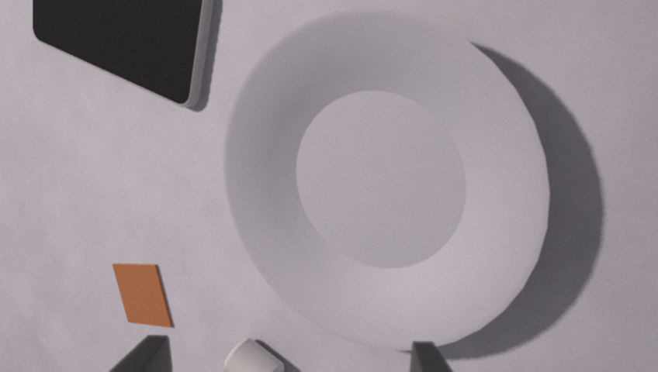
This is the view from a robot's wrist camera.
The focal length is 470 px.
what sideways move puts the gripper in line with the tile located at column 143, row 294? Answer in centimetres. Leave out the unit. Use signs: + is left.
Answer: +13.5
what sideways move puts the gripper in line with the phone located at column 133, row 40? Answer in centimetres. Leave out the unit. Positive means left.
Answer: +11.4
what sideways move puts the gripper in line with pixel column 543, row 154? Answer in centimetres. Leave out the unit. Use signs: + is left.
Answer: -9.1
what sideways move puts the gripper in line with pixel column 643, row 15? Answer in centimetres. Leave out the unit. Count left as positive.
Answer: -12.5
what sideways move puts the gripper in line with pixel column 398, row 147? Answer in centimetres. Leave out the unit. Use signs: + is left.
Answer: -4.2
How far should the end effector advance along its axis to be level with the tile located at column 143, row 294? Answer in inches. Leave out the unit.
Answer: 8.2
